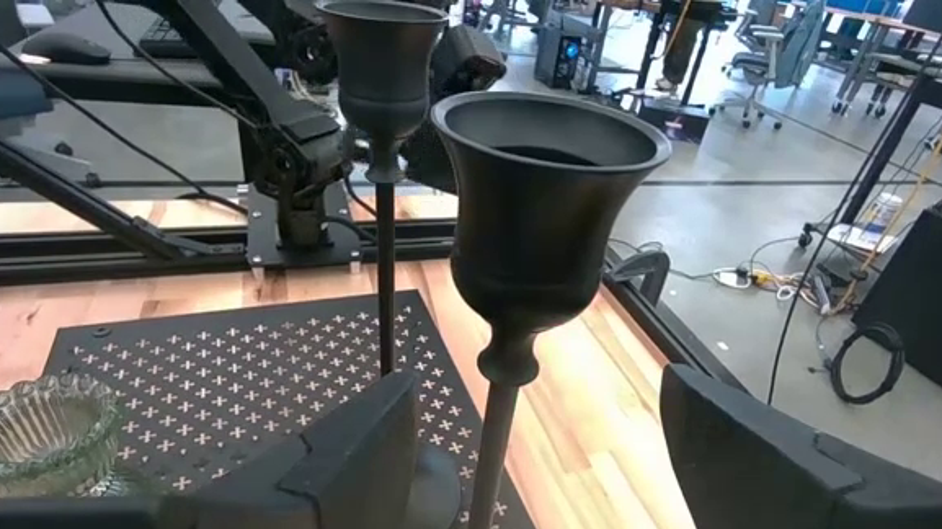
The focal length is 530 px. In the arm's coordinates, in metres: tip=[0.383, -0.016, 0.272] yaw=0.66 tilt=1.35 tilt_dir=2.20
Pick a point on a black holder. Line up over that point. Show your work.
Black holder: at (539, 180)
Spot straight below the gripper: (547, 386)
Gap right in the picture: about -0.011 m
Gap up in the picture: about -0.009 m (as if seen from straight overhead; perspective puts the point's pixel above the landing spot)
Picture right, in the arm's axes = (cos(yaw), sin(yaw)) = (cos(0.66), sin(0.66)) = (0.790, 0.613)
Picture up, in the arm's axes = (-sin(yaw), cos(yaw)) = (-0.613, 0.790)
Move = gap right * picture right + gap up * picture up = -0.011 * (0.790, 0.613) + (-0.009) * (-0.613, 0.790) = (-0.003, -0.014) m
Target = tip + move = (0.383, -0.016) + (-0.003, -0.014) = (0.380, -0.030) m
Length of the move = sqrt((-0.003)^2 + (-0.014)^2) = 0.014 m
Lined up already (within 0.02 m)? 0.014 < 0.02, so yes
